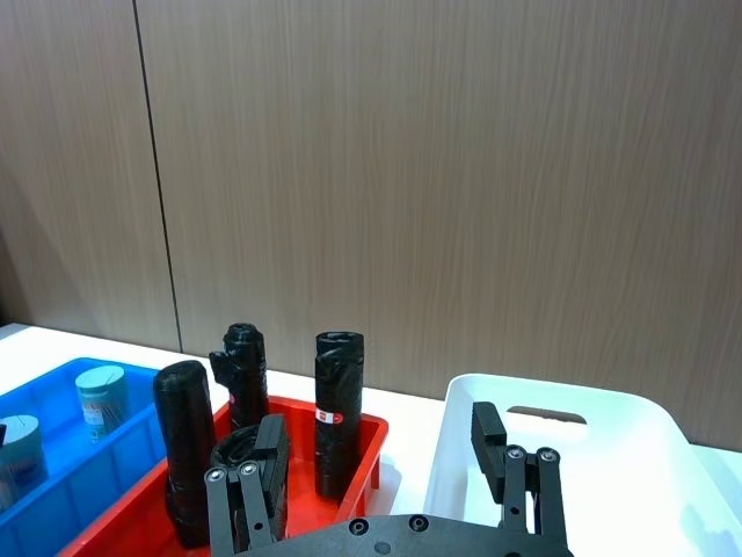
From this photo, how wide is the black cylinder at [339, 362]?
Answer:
42 millimeters.
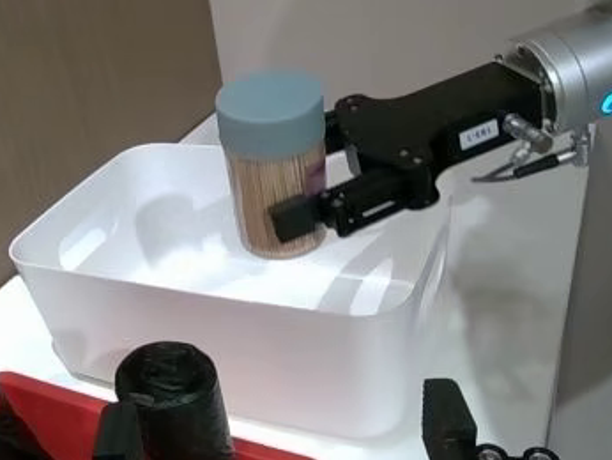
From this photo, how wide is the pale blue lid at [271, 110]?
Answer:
50 millimeters.
